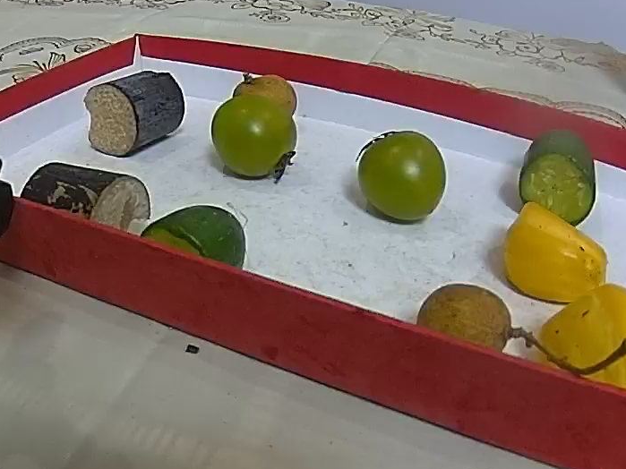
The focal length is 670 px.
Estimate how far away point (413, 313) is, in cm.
21.1
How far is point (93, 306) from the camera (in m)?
0.214
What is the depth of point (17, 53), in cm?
47.4
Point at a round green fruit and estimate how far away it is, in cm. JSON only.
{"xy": [401, 169], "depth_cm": 24.0}
